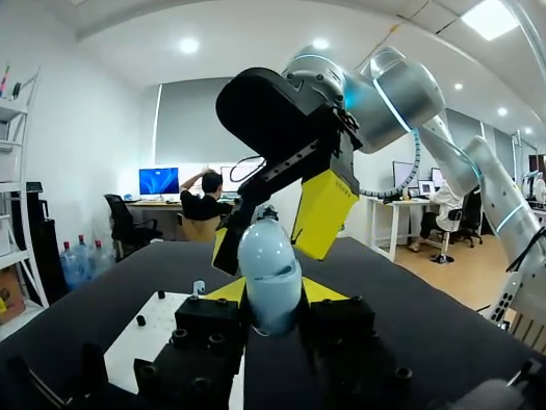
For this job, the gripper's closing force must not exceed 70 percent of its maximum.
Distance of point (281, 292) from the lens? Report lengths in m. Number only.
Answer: 0.09
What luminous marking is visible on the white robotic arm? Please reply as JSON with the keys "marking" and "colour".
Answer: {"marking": "glowing stripes", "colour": "light blue"}
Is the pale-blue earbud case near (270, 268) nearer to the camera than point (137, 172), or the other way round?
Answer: pale-blue earbud case near (270, 268)
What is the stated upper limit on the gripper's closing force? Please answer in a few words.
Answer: 70 percent of maximum
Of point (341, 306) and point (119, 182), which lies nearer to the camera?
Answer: point (341, 306)
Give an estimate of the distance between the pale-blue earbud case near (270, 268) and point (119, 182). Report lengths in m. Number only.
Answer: 3.00
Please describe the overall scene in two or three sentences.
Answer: The photo shows an office-like room with a dark-covered table in the foreground, above which a white robotic arm with a black and yellow gripper reaches toward a smooth, rounded, pale-blue object. In the background, people sit at desks with computer monitors. A white shelving unit stands at the left, with several large bottles on the floor nearby.
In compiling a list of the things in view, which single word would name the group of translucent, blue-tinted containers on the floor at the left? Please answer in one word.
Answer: Bottles
